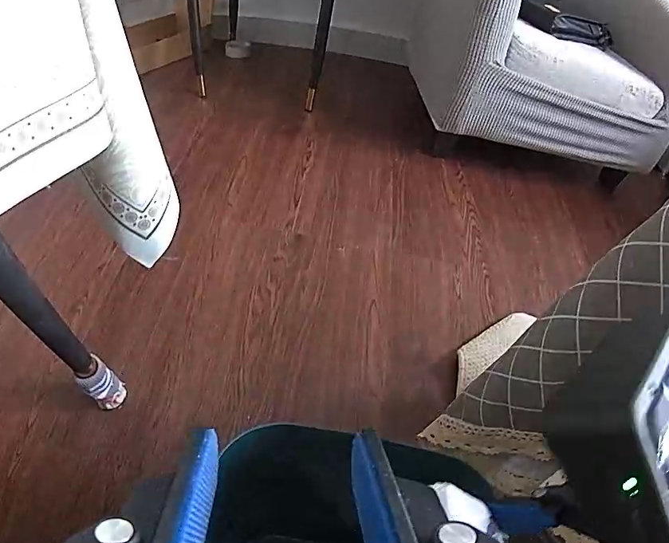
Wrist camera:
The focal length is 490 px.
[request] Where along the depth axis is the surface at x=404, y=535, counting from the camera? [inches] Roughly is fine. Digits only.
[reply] 3
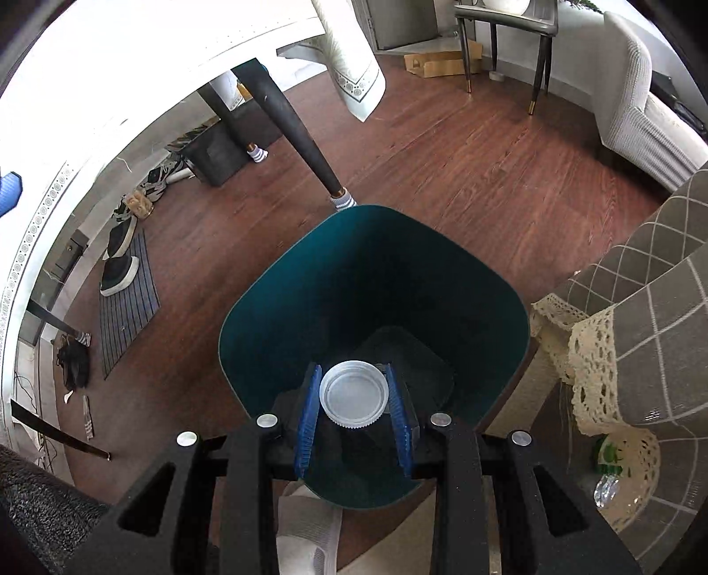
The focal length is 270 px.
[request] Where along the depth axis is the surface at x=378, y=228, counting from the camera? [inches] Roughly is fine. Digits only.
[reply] 11
